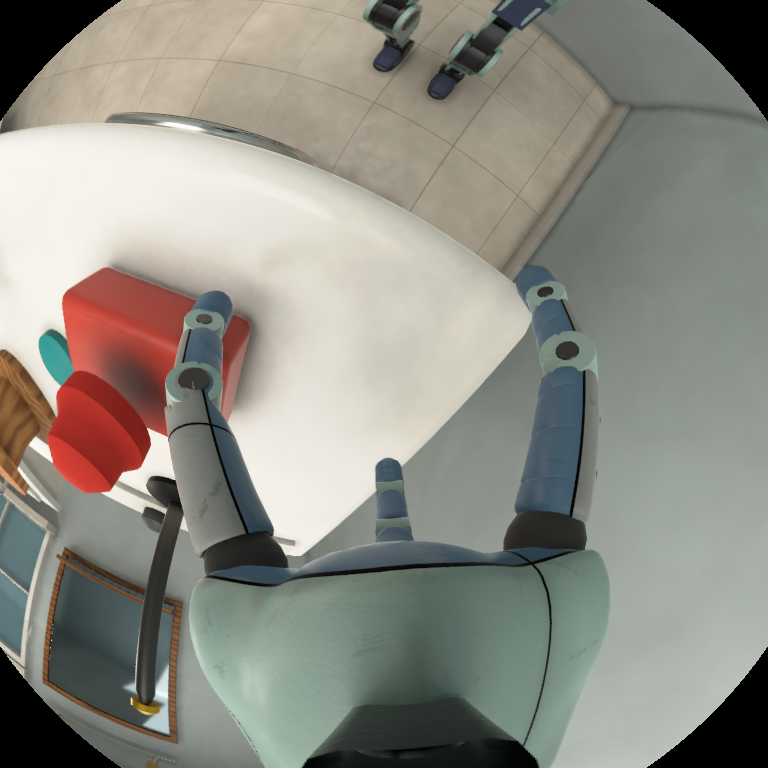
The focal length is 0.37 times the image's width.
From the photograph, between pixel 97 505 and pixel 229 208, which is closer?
pixel 229 208

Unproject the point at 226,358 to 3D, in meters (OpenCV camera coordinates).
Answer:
(-0.079, -0.013, 0.125)

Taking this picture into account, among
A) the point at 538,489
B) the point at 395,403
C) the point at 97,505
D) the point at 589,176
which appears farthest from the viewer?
the point at 97,505

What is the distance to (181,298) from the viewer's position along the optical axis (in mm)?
132

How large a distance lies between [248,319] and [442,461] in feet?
3.031

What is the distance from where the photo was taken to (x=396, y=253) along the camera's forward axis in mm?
142

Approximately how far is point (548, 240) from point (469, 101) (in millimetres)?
573

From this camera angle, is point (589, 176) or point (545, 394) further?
point (589, 176)

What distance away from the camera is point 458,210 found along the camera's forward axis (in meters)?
0.829

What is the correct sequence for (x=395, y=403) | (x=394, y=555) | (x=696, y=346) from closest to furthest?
(x=394, y=555) → (x=395, y=403) → (x=696, y=346)

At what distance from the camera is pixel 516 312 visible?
0.172 m

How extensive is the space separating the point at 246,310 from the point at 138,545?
231.2cm

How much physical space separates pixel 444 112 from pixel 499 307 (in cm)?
94.4

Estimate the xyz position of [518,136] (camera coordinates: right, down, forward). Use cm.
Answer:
(47.4, -87.1, 63.0)

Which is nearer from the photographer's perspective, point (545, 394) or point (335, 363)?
point (545, 394)

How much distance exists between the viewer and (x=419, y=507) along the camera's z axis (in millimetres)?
985

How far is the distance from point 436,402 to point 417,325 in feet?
0.231

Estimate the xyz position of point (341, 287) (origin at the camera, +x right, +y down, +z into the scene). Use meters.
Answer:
(-0.024, -0.055, 0.152)

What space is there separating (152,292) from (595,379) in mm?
209

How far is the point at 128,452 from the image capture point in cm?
9.2

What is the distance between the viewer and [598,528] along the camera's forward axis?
15.90 inches

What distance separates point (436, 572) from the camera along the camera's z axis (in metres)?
0.025

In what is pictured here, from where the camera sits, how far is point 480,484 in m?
0.769
